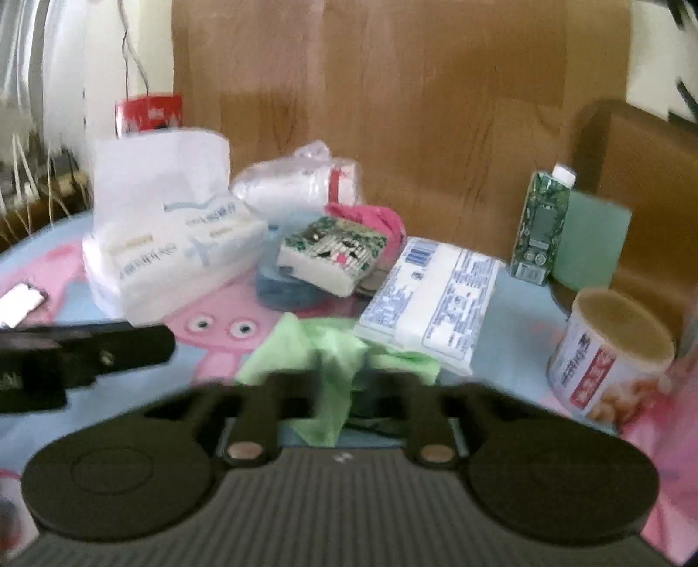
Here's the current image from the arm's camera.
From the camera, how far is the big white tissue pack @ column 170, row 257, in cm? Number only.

20

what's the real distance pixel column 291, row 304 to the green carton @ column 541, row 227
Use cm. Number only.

21

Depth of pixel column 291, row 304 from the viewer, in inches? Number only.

8

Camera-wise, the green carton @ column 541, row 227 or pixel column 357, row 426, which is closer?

pixel column 357, row 426

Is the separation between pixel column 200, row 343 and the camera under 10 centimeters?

nope

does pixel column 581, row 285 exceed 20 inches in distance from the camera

nope

